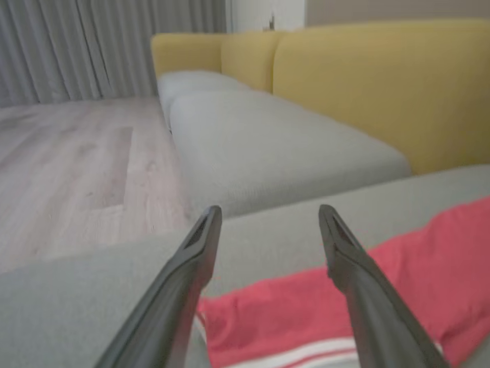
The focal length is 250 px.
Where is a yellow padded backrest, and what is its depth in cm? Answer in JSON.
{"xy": [423, 81], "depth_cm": 65.6}
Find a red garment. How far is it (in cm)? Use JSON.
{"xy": [461, 275], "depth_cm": 24.1}
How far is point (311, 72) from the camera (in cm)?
111.8
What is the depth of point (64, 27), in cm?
243.9
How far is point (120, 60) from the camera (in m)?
2.78
